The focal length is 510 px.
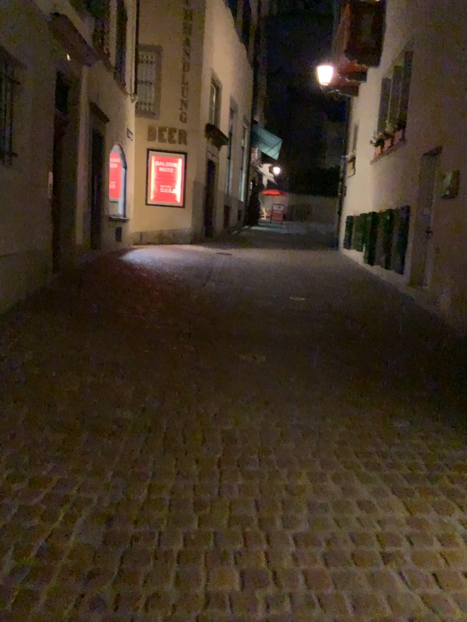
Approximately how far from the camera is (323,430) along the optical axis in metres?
2.89

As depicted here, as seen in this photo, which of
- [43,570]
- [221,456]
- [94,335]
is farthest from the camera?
[94,335]

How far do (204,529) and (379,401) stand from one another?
68.3 inches

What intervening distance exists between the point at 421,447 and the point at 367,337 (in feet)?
7.04

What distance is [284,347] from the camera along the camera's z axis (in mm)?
4449

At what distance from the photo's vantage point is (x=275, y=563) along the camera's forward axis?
1.82 metres

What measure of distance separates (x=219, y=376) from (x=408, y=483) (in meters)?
1.67

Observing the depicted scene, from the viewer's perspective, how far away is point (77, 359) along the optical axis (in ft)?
12.6

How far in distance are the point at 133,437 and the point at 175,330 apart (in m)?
2.13

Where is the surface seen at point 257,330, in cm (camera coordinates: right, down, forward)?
(24, 25, 493)

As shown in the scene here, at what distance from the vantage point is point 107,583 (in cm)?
172

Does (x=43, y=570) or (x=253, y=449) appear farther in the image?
(x=253, y=449)

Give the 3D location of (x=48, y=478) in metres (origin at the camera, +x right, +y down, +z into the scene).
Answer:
(-0.82, 0.78, 2.29)

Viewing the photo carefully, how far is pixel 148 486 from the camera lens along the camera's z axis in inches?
90.3

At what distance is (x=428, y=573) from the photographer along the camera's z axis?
1.77m

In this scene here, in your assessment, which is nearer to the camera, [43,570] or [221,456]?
[43,570]

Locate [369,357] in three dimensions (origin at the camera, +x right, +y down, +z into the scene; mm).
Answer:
(1131, 438, 4246)

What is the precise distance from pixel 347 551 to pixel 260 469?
653mm

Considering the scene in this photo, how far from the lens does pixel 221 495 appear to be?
223 cm

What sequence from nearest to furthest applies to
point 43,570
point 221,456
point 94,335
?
point 43,570 < point 221,456 < point 94,335

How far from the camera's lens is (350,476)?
2406mm

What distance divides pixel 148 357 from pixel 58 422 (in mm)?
1280
